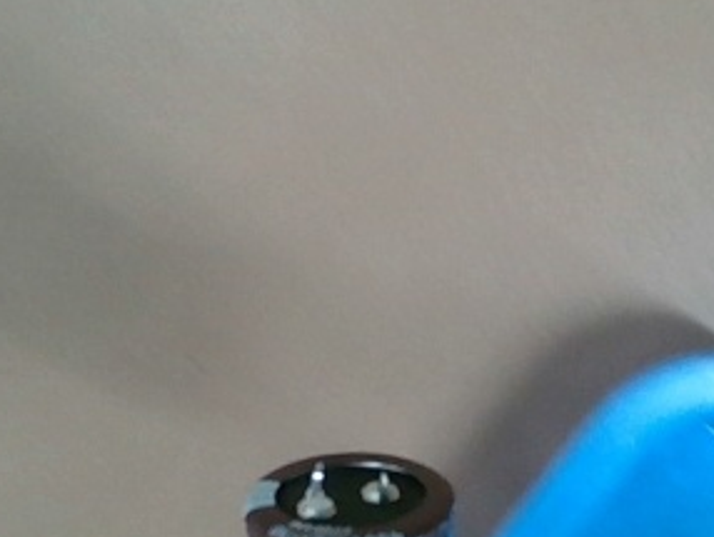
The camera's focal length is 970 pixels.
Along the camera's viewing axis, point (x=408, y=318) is 10.3 in out.
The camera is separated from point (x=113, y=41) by 10.0 in.
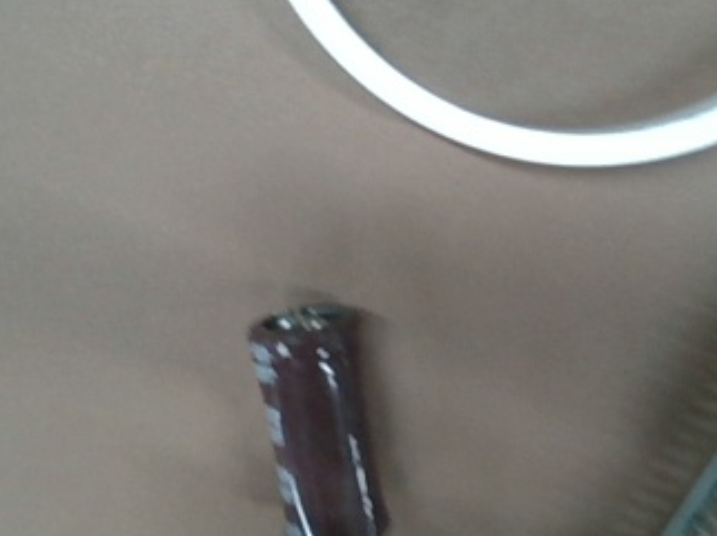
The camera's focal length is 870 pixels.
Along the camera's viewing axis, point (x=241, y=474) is 9.8 in out.
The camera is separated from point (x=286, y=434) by 8.7 in.
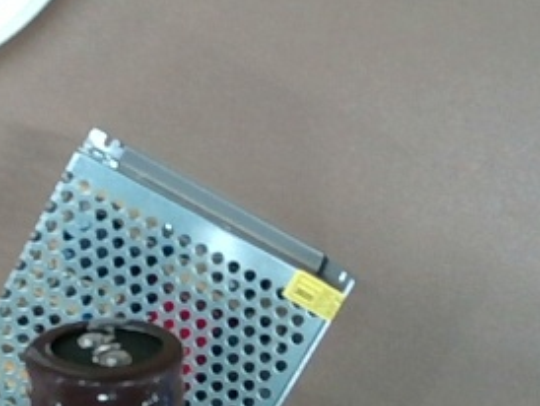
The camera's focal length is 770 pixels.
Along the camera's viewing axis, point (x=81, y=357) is 5.4 in out.
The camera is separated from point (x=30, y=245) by 9.2 in.
